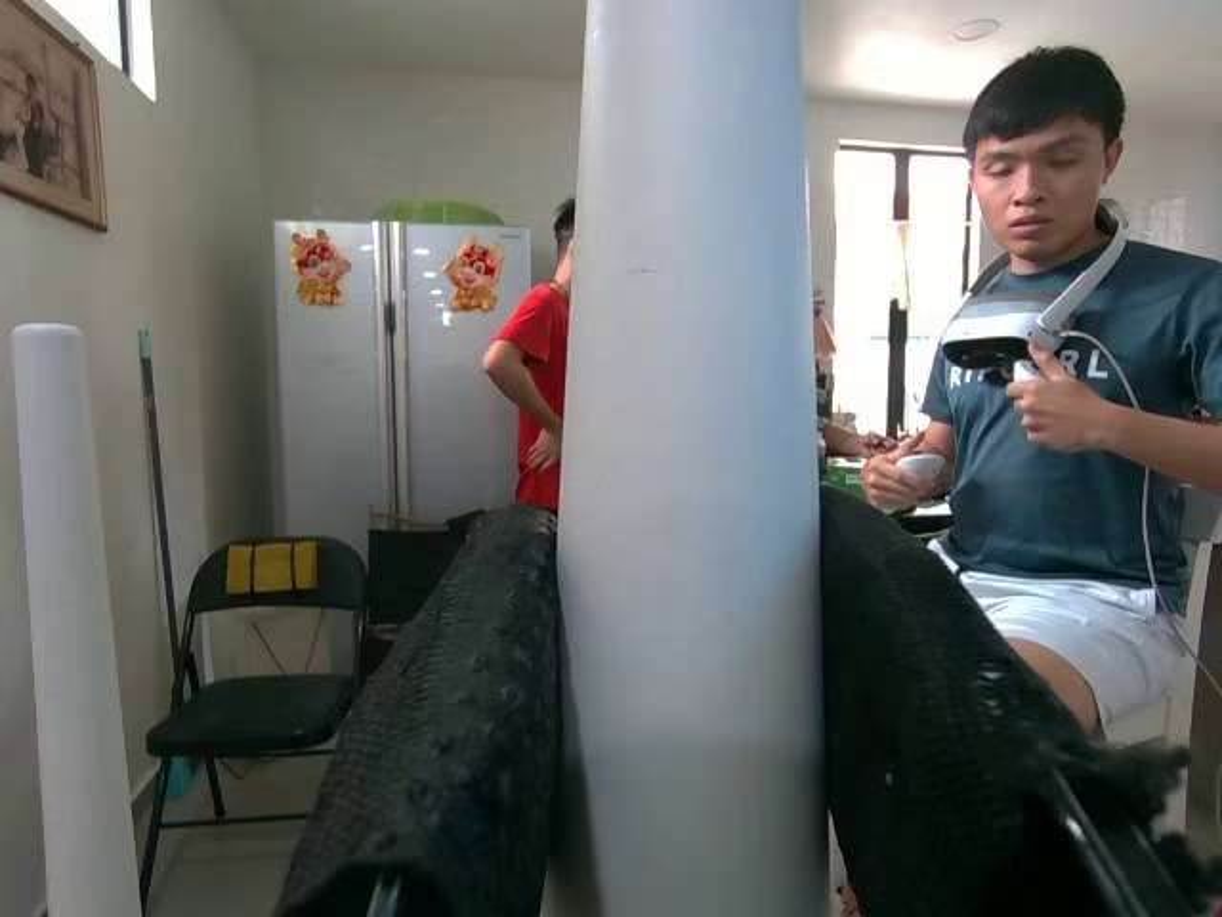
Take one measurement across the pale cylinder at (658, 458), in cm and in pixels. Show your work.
True size ≈ 2.8 cm
Edge pixels: (564, 458), (816, 458)
Size in pixels = 816 − 564 = 252 px
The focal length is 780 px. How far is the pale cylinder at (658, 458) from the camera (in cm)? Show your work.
Depth = focal length × true size ÷ size in pixels = 780 × 2.8 ÷ 252 = 8.7 cm
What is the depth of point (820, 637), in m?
0.08
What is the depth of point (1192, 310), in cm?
101.3
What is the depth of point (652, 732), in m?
0.08
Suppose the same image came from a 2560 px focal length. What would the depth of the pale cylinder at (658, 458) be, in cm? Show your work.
Depth = focal length × true size ÷ size in pixels = 2560 × 2.8 ÷ 252 = 28.4 cm
